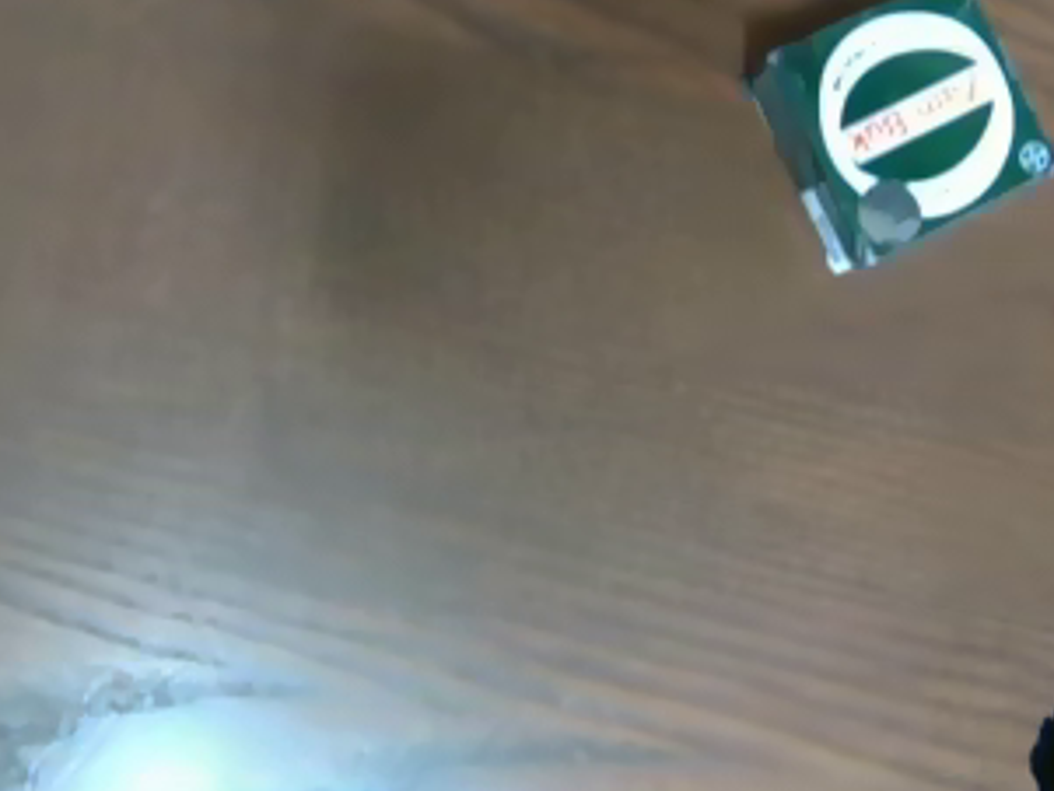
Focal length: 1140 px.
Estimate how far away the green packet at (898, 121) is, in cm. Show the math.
Real size ≈ 6.5 cm
Opposite edges: (794, 171), (1009, 70)
Apparent size = sqrt((1009 - 794)^2 + (171 - 70)^2) = 238 px
Depth = focal length * real size / apparent size = 1140 * 6.5 / 238 = 31.1 cm
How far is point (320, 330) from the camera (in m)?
0.31
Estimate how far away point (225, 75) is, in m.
0.31
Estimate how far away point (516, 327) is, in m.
0.32
